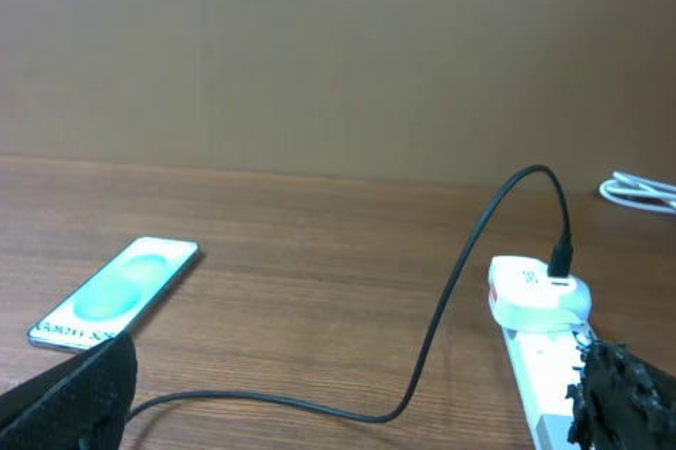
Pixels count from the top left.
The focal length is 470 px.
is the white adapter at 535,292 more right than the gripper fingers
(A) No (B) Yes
B
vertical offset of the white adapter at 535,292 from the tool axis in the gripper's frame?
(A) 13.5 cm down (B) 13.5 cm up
A
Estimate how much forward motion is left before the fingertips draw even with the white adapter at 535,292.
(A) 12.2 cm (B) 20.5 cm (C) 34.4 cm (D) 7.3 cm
B
